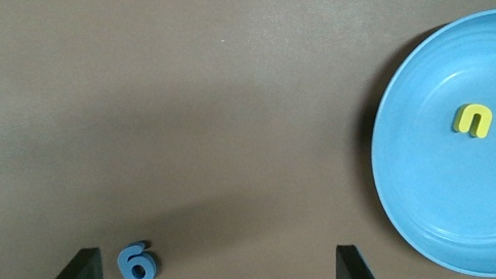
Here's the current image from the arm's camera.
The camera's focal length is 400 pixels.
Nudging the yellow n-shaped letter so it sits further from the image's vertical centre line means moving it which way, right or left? right
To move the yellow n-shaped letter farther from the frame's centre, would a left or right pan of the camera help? left
